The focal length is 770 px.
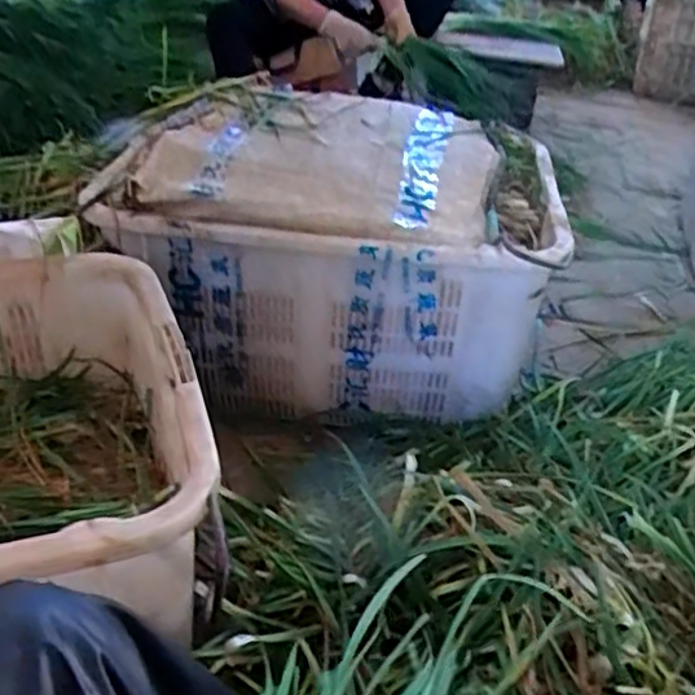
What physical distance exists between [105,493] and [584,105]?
2.193m

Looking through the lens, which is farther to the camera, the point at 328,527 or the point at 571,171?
the point at 571,171

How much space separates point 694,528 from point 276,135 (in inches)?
30.44

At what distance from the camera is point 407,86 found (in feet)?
6.697

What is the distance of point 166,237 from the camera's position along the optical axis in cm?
102.7

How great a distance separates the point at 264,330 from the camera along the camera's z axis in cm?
109.9

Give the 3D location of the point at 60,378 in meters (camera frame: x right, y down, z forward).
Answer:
(-0.361, 0.039, 0.968)

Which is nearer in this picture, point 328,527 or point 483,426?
point 328,527

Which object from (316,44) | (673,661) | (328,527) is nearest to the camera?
(673,661)

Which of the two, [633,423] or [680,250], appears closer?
[633,423]

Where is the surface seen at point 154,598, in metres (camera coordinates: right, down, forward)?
(-0.164, 0.213, 0.649)

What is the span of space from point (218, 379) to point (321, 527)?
0.353m

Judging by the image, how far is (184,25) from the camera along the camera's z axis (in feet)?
7.289

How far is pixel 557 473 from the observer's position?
94.5 centimetres

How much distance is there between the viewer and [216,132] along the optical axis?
116.9 cm

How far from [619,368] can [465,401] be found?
24.0 cm

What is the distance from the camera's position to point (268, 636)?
73.2 centimetres

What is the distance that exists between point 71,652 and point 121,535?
7.93 inches

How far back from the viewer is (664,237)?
70.70 inches

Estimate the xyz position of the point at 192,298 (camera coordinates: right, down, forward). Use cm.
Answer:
(-21.9, -6.9, 108.9)

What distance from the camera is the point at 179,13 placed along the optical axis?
7.004ft

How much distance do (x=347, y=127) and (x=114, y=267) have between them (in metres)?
0.445

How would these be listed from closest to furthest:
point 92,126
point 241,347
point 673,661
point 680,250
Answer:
point 673,661 < point 241,347 < point 680,250 < point 92,126
